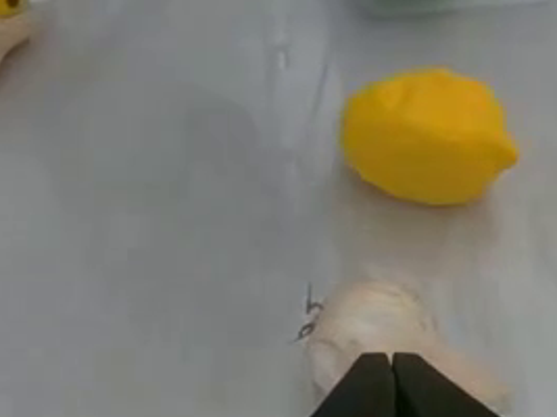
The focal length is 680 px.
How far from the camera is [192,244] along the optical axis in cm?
26.8

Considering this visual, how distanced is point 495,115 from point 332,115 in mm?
84

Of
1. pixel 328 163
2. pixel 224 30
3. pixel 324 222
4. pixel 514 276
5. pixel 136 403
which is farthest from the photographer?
pixel 224 30

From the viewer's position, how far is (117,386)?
0.228 metres

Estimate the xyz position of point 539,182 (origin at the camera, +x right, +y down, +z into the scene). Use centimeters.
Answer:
(10.8, -1.1, 27.6)

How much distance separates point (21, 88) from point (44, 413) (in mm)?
181

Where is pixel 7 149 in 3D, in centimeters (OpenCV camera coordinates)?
(-12.0, -2.6, 31.5)

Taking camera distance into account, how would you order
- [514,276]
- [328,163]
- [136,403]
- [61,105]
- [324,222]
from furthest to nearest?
[61,105] > [328,163] > [324,222] > [514,276] > [136,403]

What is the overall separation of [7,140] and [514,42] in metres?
0.248

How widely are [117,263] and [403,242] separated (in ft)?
0.360

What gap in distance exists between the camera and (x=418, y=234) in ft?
0.860

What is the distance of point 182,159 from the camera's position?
0.989 feet

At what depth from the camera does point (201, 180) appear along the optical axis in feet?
0.960

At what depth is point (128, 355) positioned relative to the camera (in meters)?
0.236

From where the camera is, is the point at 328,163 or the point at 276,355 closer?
the point at 276,355

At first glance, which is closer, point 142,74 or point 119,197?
point 119,197

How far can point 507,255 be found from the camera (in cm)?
25.2

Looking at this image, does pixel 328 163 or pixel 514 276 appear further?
pixel 328 163

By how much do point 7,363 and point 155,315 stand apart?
0.052m

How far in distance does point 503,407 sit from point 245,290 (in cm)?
10.0

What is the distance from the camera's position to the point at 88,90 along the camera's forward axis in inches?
13.40

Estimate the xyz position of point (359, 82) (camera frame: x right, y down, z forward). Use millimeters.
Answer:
(40, -60, 329)

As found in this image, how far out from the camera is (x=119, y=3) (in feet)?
1.291
